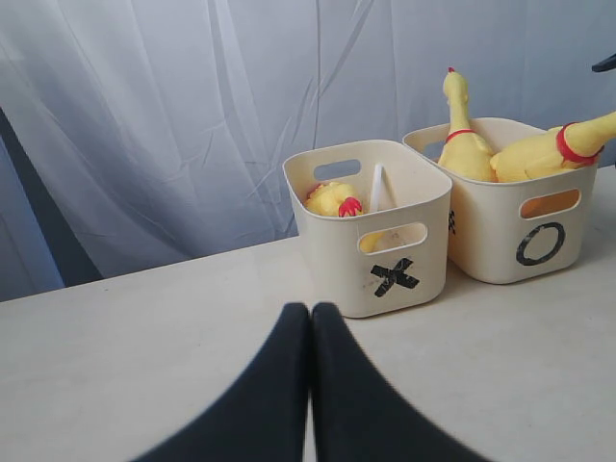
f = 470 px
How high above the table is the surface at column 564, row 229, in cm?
~7.2 centimeters
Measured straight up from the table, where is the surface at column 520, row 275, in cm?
~1.9 centimeters
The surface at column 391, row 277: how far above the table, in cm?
~5.6 centimeters
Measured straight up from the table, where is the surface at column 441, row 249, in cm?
~7.4 centimeters
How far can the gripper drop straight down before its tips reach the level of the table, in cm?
~28.8 centimeters
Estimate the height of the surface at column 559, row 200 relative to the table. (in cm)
~10.5 centimeters
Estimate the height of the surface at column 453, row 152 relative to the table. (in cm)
~13.3 centimeters
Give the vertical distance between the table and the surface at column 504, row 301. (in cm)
~0.0 centimeters
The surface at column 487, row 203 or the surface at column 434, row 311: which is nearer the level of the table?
The surface at column 434, row 311
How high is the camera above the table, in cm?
~36.7 centimeters
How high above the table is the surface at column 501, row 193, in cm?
~13.6 centimeters
